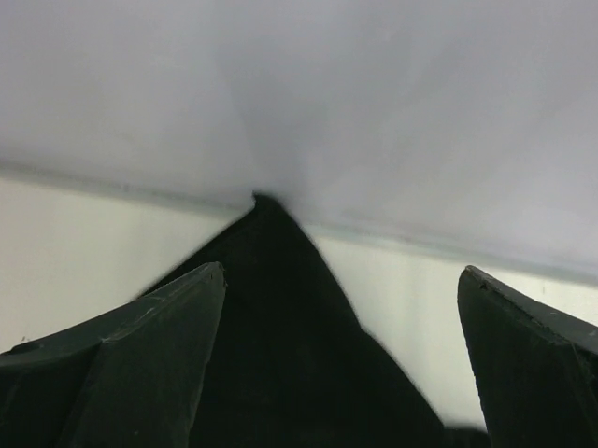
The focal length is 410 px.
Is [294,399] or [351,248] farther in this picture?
[351,248]

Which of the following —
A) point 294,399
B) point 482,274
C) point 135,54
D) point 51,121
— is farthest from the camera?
point 294,399

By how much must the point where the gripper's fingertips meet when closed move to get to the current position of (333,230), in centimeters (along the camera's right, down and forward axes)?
(1.0, -1.5, 12.8)

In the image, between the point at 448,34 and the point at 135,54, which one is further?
the point at 135,54

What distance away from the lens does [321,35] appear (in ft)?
0.448

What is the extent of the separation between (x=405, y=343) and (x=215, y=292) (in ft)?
0.530

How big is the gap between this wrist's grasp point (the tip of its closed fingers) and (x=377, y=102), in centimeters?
7.3

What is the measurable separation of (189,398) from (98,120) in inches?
5.74

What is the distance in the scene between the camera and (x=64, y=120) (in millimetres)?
207

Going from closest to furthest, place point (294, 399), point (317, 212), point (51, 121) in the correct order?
point (51, 121)
point (294, 399)
point (317, 212)

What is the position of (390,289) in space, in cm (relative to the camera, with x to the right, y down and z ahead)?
(6.2, 4.4, 26.8)

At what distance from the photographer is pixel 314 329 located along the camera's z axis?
250mm

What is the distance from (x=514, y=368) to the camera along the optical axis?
94mm

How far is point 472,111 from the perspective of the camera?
0.160 m

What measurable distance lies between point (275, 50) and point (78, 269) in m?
0.172

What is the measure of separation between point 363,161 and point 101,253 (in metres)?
0.159

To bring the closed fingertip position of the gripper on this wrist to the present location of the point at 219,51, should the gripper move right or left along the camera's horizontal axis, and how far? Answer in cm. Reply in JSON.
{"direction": "left", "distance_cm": 4.3}

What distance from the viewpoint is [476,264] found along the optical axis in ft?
0.942

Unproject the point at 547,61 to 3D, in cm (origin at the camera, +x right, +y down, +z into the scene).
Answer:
(8.6, -5.7, 13.2)

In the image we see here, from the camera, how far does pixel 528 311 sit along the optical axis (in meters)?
0.093

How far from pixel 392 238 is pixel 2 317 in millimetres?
232

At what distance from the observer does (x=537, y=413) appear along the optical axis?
3.25 inches

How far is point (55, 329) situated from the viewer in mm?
227

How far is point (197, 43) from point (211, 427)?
0.628ft

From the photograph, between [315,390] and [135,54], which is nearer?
[135,54]

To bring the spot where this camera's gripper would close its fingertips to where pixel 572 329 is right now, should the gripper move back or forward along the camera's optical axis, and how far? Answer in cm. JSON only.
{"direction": "back", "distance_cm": 6.8}

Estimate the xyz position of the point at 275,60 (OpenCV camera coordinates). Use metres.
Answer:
(-0.009, -0.061, 0.150)
